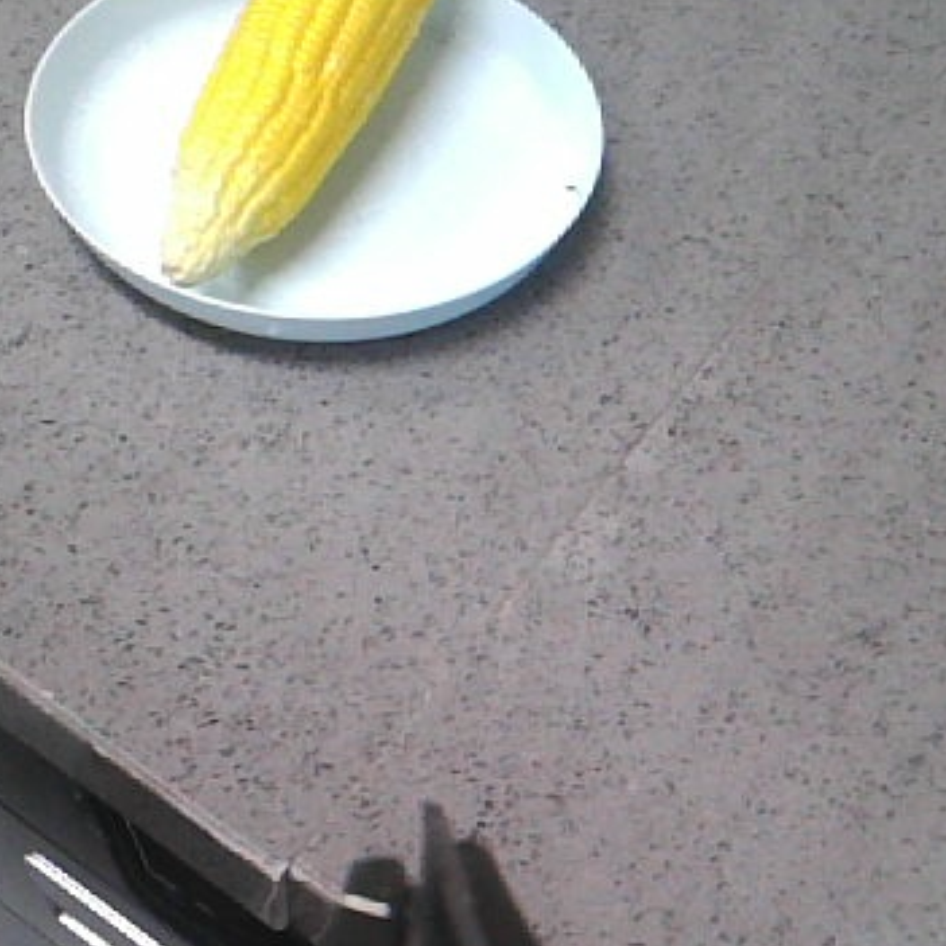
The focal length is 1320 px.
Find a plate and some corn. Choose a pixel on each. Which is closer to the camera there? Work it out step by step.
Plate: at (467, 203), depth ≈ 43.4 cm
Corn: at (284, 106), depth ≈ 38.9 cm
Comparison: 38.9 < 43.4
Closer to the camera: corn
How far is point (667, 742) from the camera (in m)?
0.336
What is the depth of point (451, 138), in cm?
45.1
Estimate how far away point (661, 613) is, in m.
0.357
